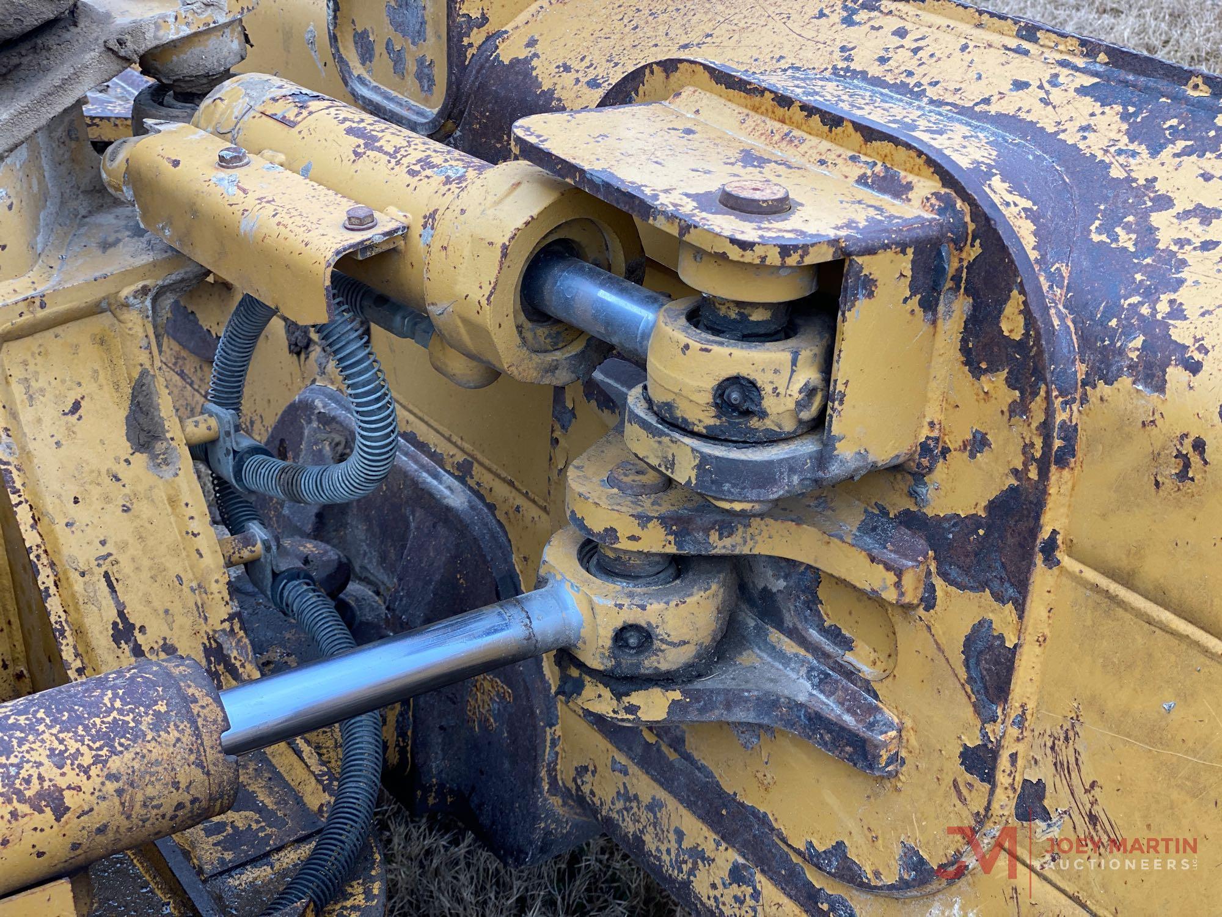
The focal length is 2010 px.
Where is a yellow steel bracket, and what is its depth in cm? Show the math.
Location: (781, 259)
Edges: (550, 112), (942, 391)
Apparent span = sqrt((942 - 550)^2 + (391 - 112)^2) = 481 px
True span: about 32.2 cm
Distance from the camera = focal length * true span / apparent span = 2010 * 32.2 / 481 = 134.6 cm
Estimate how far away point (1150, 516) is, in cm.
128.0
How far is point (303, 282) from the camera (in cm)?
150.6
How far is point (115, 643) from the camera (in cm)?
165.4
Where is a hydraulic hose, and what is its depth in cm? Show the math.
Location: (354, 386)
Edges: (242, 298), (366, 494)
Apparent span = sqrt((366 - 242)^2 + (494 - 298)^2) = 232 px
True span: about 19.6 cm
Distance from the camera = focal length * true span / apparent span = 2010 * 19.6 / 232 = 169.8 cm
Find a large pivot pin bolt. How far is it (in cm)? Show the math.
Location: (754, 197)
Edges: (720, 193), (789, 202)
Apparent span = sqrt((789 - 720)^2 + (202 - 193)^2) = 70 px
True span: about 4.6 cm
Distance from the camera = focal length * true span / apparent span = 2010 * 4.6 / 70 = 132.1 cm
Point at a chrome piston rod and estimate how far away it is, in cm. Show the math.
Location: (396, 667)
Edges: (222, 733), (574, 609)
Apparent span = sqrt((574 - 222)^2 + (733 - 609)^2) = 373 px
True span: about 27.9 cm
Distance from the camera = focal length * true span / apparent span = 2010 * 27.9 / 373 = 150.3 cm
